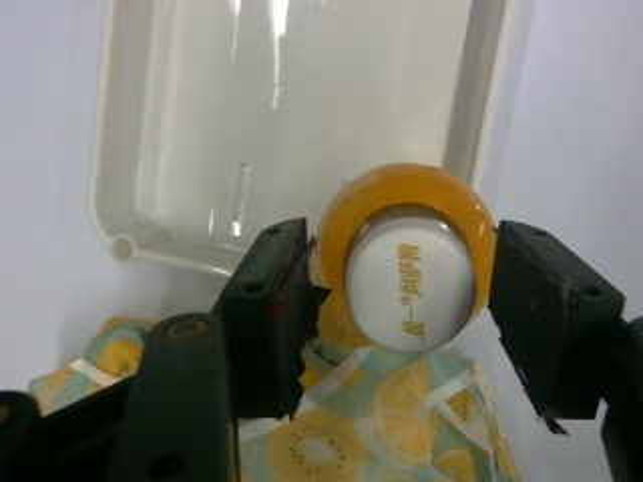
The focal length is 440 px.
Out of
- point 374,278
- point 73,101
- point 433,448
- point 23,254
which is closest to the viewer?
point 374,278

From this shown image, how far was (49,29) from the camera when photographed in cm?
28.4

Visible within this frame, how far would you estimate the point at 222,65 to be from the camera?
0.26 metres

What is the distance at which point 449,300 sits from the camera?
0.09 m

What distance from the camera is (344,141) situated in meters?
0.26

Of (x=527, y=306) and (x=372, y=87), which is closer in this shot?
(x=527, y=306)

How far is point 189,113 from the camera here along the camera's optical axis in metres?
0.27

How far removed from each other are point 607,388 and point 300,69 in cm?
23.2

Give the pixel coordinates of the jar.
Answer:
(408,268)

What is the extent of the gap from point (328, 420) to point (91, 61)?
10.06 inches

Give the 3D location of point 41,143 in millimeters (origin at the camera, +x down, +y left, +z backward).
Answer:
(-62, 178, -295)

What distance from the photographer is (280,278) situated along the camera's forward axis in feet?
0.28

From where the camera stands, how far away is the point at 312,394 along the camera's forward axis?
0.21 metres

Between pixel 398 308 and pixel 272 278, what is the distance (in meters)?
0.03

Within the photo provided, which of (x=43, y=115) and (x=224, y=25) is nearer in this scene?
(x=224, y=25)

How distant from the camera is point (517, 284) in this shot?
0.292 feet

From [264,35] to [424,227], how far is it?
0.691 feet

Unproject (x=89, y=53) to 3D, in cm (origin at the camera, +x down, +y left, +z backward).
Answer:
(-11.6, 14.2, -28.2)
